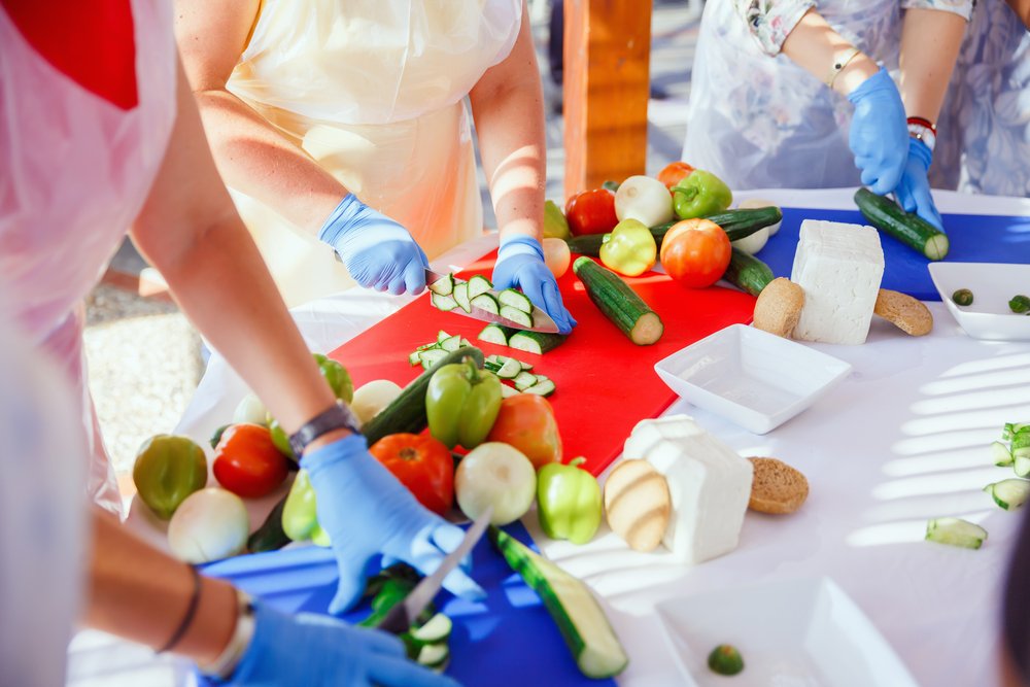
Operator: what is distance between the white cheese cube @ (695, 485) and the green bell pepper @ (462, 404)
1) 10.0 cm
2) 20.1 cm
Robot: 2)
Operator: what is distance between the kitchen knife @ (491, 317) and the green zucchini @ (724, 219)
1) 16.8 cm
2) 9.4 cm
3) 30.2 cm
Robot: 3)
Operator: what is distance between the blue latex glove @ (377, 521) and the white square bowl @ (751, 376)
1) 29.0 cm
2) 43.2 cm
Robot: 2)
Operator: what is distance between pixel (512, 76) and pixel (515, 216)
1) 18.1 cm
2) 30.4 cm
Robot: 1)
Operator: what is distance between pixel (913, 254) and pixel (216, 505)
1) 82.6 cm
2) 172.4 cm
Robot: 1)
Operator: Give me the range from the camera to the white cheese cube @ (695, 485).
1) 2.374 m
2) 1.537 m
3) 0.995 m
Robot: 3)
